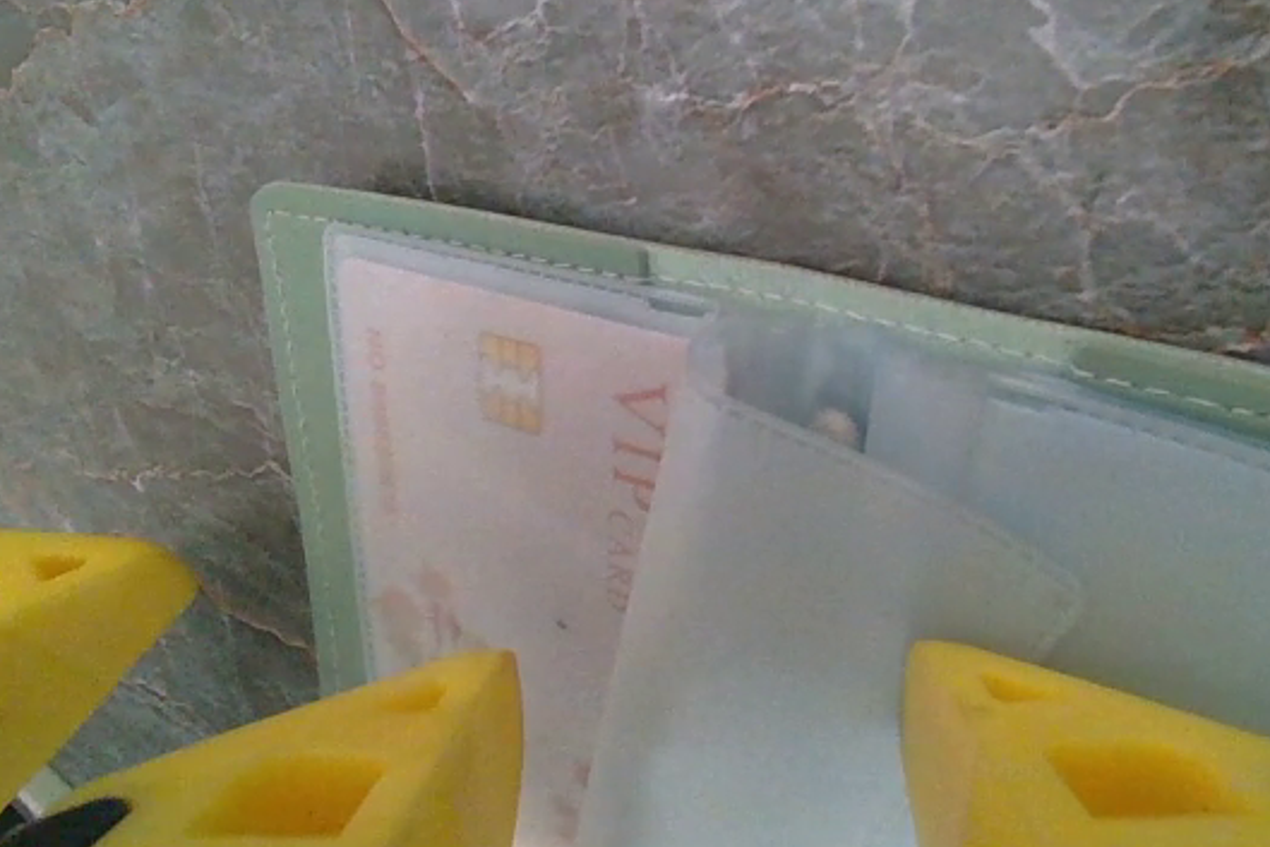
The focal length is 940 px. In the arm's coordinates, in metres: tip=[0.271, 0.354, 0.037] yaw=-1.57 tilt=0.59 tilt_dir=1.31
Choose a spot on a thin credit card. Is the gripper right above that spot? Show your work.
Thin credit card: at (510, 394)
Where the gripper would land: (790, 601)
Error right in the image: about -0.032 m
Error up in the image: about 0.022 m
Image right, in the arm's axes = (cos(yaw), sin(yaw)) = (cos(-1.57), sin(-1.57)) = (0.001, -1.000)
Image up, in the arm's axes = (-sin(yaw), cos(yaw)) = (1.000, 0.001)
Move = error right * image right + error up * image up = -0.032 * (0.001, -1.000) + 0.022 * (1.000, 0.001) = (0.022, 0.032) m
Goal = tip + move = (0.271, 0.354) + (0.022, 0.032) = (0.293, 0.386) m
Distance to move = sqrt(0.022^2 + 0.032^2) = 0.039 m
Lined up (within 0.02 m)? 0.039 >= 0.02, so no
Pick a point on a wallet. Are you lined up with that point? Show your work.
Wallet: at (690, 478)
Where the gripper would land: (790, 601)
Error right in the image: about -0.011 m
Error up in the image: about 0.015 m
Image right, in the arm's axes = (cos(yaw), sin(yaw)) = (cos(-1.57), sin(-1.57)) = (0.001, -1.000)
Image up, in the arm's axes = (-sin(yaw), cos(yaw)) = (1.000, 0.001)
Move = error right * image right + error up * image up = -0.011 * (0.001, -1.000) + 0.015 * (1.000, 0.001) = (0.015, 0.011) m
Goal = tip + move = (0.271, 0.354) + (0.015, 0.011) = (0.286, 0.365) m
Distance to move = sqrt(0.015^2 + 0.011^2) = 0.019 m
Lined up (within 0.02 m)? 0.019 < 0.02, so yes
